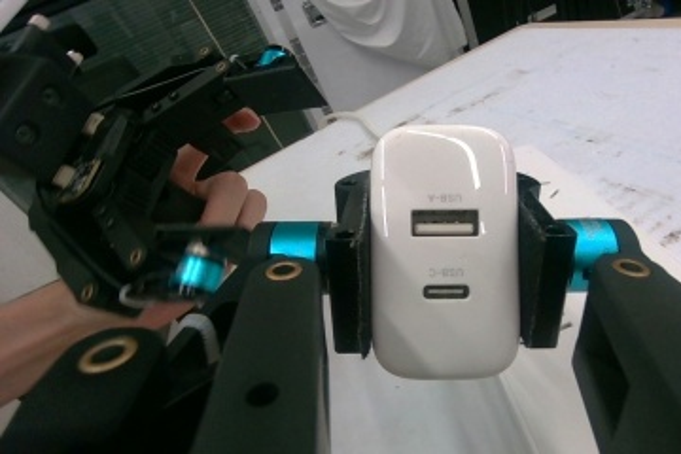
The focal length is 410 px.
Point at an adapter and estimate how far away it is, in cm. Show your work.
Position in the image: (443, 190)
Opposite edges: (441, 125), (446, 376)
Apparent size = sqrt((446 - 441)^2 + (376 - 125)^2) = 251 px
Actual size: about 5.9 cm
Distance = focal length * actual size / apparent size = 410 * 5.9 / 251 = 9.6 cm
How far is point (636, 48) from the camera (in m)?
0.423
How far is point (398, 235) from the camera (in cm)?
9.8
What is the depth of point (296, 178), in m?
0.483
